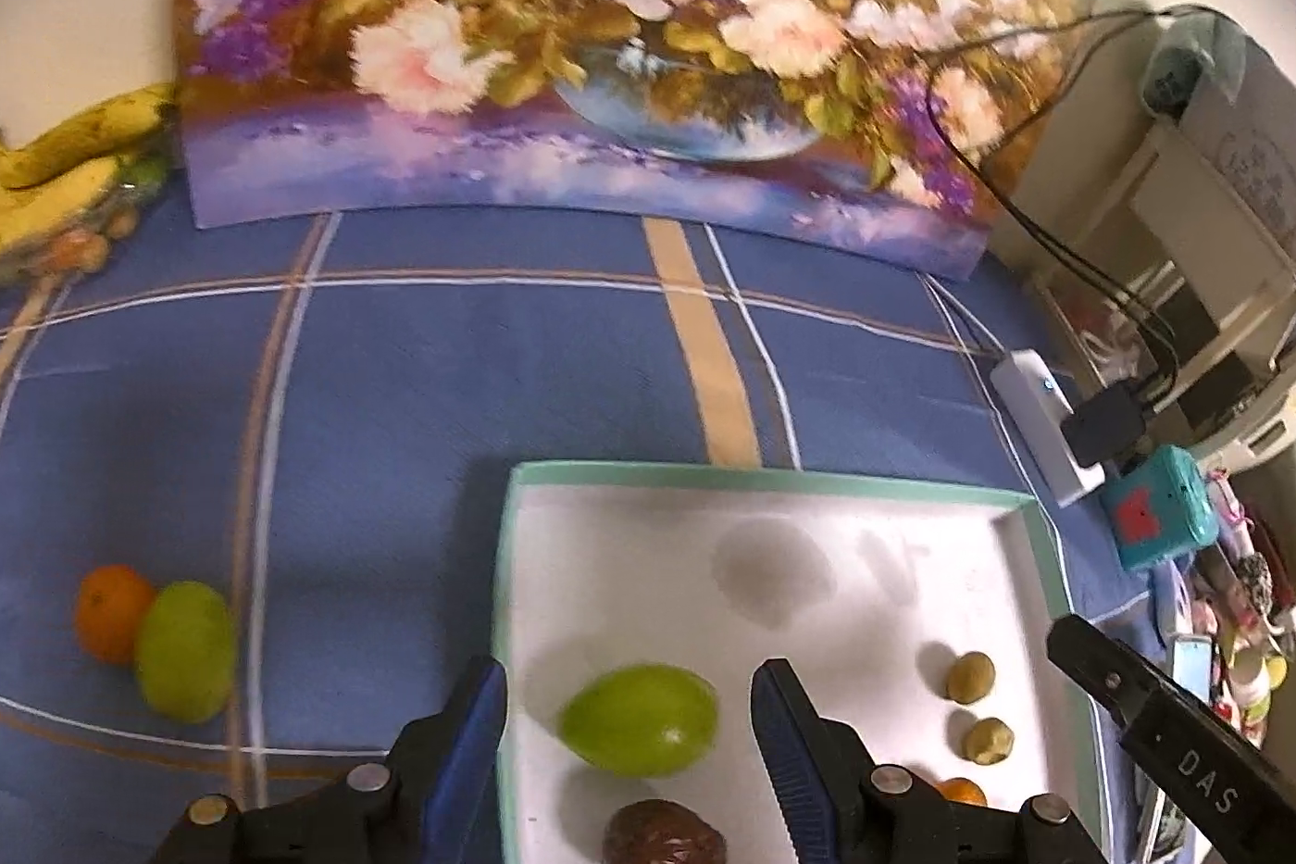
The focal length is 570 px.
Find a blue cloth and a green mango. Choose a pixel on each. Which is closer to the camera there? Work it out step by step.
Blue cloth: at (335, 458), depth ≈ 21.0 cm
Green mango: at (641, 720), depth ≈ 16.5 cm
Comparison: 16.5 < 21.0
Closer: green mango
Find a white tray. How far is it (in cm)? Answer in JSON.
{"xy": [1041, 569], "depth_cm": 25.7}
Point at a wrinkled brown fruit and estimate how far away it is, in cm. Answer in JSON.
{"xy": [664, 847], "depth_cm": 15.3}
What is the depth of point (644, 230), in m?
0.316
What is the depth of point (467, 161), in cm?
27.1
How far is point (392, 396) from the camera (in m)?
0.227
